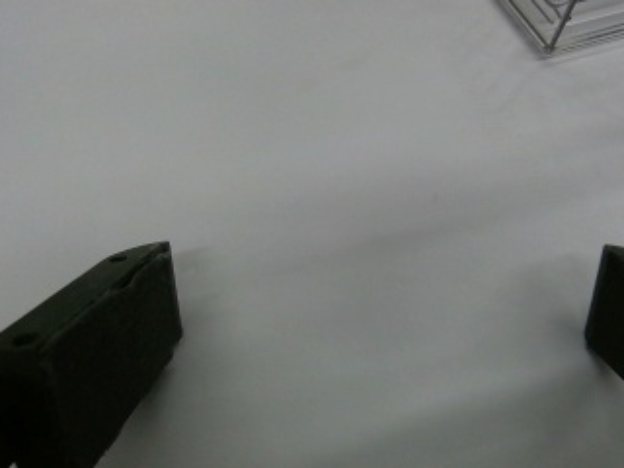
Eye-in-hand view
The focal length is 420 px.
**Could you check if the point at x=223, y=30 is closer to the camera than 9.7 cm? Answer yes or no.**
No

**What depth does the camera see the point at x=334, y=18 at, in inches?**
Roughly 5.7 in

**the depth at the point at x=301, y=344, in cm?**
Roughly 9.6 cm

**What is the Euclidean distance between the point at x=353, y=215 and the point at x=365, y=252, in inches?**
Roughly 0.4 in

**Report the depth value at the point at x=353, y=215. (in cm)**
Roughly 10.9 cm

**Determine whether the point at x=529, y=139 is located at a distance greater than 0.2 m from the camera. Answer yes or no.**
No

